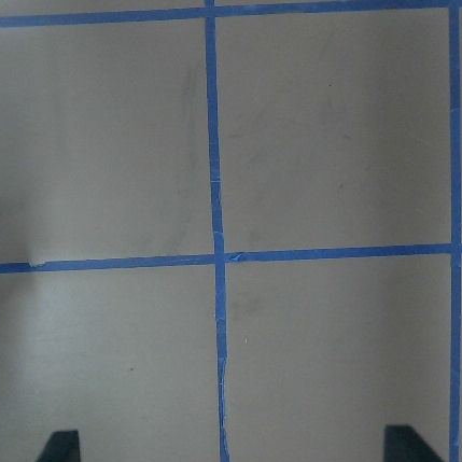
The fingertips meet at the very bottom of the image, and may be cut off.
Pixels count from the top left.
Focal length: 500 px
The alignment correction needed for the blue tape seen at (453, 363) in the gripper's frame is 25.3 cm to the right and 8.4 cm down.
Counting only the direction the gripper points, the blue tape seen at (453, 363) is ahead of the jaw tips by 34.6 cm.
